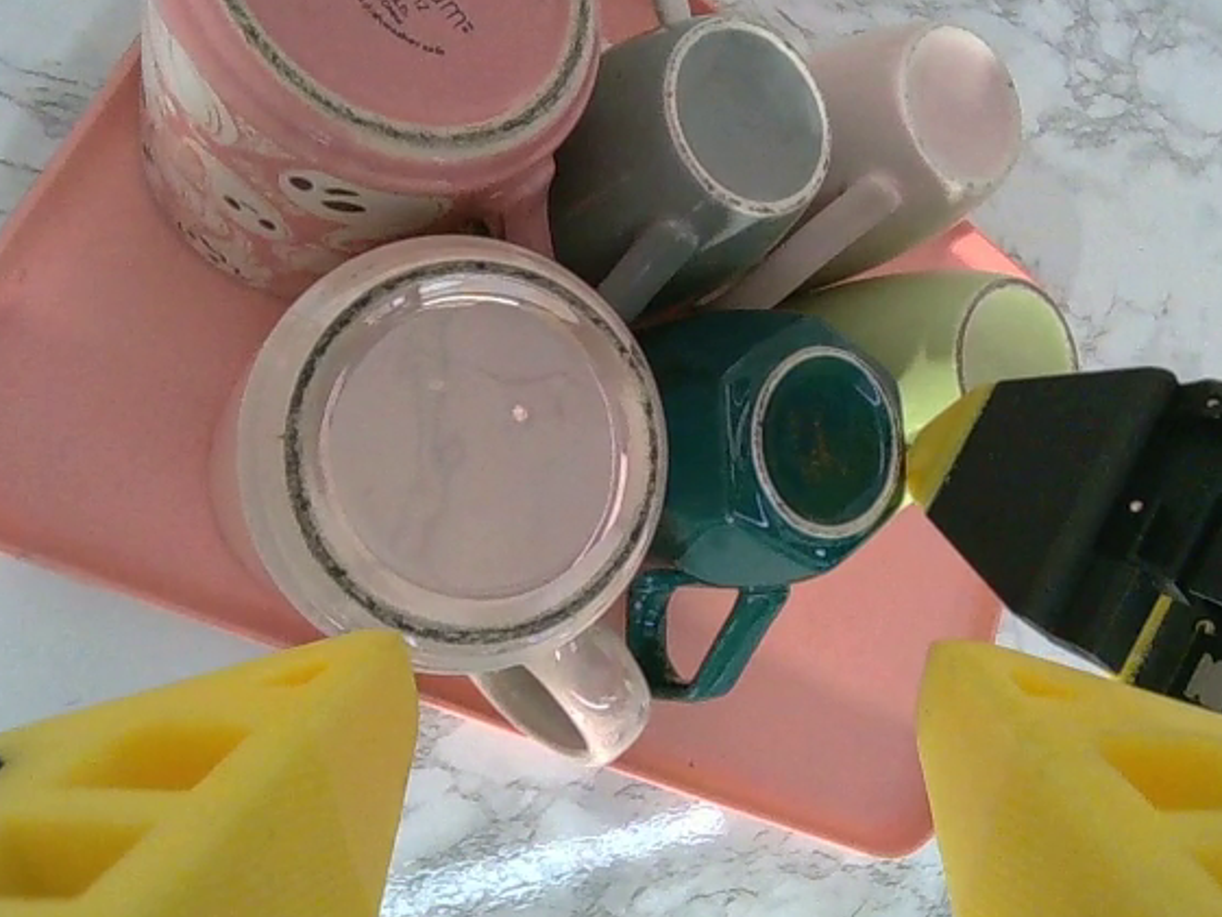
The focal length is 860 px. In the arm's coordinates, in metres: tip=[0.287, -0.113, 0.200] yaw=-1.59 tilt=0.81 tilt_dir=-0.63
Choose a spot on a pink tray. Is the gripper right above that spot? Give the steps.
Pink tray: pixel (99, 443)
Going straight down, the gripper lands at: (472, 615)
Error right in the picture ≈ -0.067 m
Error up in the picture ≈ 0.036 m
Picture right, in the arm's axes = (cos(yaw), sin(yaw)) = (cos(-1.59), sin(-1.59)) = (-0.019, -1.000)
Picture up, in the arm's axes = (-sin(yaw), cos(yaw)) = (1.000, -0.019)
Move = error right × picture right + error up × picture up = -0.067 × (-0.019, -1.000) + 0.036 × (1.000, -0.019) = (0.037, 0.066) m
Goal = tip + move = (0.287, -0.113) + (0.037, 0.066) = (0.324, -0.047) m
Length of the move = √(0.037² + 0.066²) = 0.076 m
Lined up (within 0.02 m)? 0.076 ≥ 0.02, so no
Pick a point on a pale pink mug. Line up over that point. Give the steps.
Pale pink mug: pixel (458, 451)
Going straight down, the gripper lands at: (472, 615)
Error right in the picture ≈ -0.004 m
Error up in the picture ≈ 0.030 m
Picture right, in the arm's axes = (cos(yaw), sin(yaw)) = (cos(-1.59), sin(-1.59)) = (-0.019, -1.000)
Picture up, in the arm's axes = (-sin(yaw), cos(yaw)) = (1.000, -0.019)
Move = error right × picture right + error up × picture up = -0.004 × (-0.019, -1.000) + 0.030 × (1.000, -0.019) = (0.030, 0.003) m
Goal = tip + move = (0.287, -0.113) + (0.030, 0.003) = (0.317, -0.110) m
Length of the move = √(0.030² + 0.003²) = 0.030 m
Lined up before moving (within 0.02 m)? 0.030 ≥ 0.02, so no
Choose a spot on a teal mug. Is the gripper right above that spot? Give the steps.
Teal mug: pixel (785, 443)
Going straight down, the gripper lands at: (472, 615)
Error right in the picture ≈ 0.075 m
Error up in the picture ≈ 0.036 m
Picture right, in the arm's axes = (cos(yaw), sin(yaw)) = (cos(-1.59), sin(-1.59)) = (-0.019, -1.000)
Picture up, in the arm's axes = (-sin(yaw), cos(yaw)) = (1.000, -0.019)
Move = error right × picture right + error up × picture up = 0.075 × (-0.019, -1.000) + 0.036 × (1.000, -0.019) = (0.035, -0.076) m
Goal = tip + move = (0.287, -0.113) + (0.035, -0.076) = (0.322, -0.189) m
Length of the move = √(0.035² + (-0.076)²) = 0.084 m
Lined up (within 0.02 m)? 0.084 ≥ 0.02, so no
